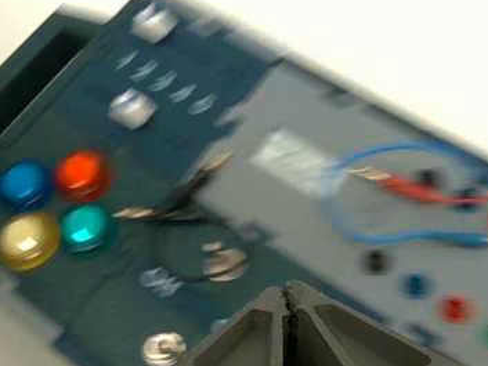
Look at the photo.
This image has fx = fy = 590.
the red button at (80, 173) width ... 30 mm.
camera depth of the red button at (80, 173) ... 332 mm.
